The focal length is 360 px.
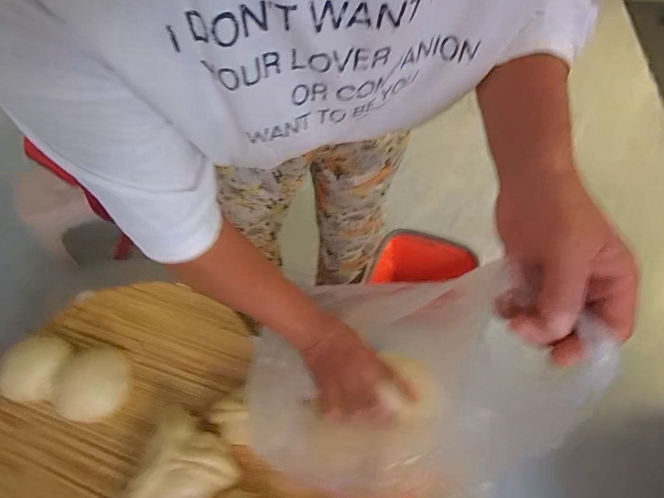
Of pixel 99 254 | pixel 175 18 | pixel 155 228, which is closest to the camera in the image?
pixel 175 18

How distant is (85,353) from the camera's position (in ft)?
1.889

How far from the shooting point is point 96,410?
523 mm

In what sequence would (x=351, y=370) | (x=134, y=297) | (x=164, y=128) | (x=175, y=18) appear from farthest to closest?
(x=134, y=297) > (x=351, y=370) > (x=164, y=128) > (x=175, y=18)

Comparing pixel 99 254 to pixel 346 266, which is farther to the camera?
pixel 99 254

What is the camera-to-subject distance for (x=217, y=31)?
199 millimetres

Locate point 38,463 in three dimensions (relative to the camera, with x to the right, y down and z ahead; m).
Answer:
(-0.422, 0.309, 0.528)

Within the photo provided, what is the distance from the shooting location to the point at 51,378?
1.806 ft

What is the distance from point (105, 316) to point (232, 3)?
605mm

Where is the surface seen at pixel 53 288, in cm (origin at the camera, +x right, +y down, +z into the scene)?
(-90.0, 12.7, 117.9)

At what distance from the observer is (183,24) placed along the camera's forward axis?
19.9 cm

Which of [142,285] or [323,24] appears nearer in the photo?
[323,24]

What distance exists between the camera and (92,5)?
16.6 centimetres

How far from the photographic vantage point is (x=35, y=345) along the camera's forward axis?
57.8cm

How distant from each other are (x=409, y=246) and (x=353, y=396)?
0.564m

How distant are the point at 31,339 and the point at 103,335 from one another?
0.345 feet

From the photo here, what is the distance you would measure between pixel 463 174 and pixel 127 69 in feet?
4.172

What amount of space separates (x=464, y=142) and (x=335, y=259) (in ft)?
2.553

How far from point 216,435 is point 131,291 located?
326 mm

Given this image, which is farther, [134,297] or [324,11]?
[134,297]

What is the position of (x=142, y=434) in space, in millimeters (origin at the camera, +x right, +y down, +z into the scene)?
(-261, 255, 505)

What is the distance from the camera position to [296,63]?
9.31 inches

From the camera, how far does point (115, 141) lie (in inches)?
9.17
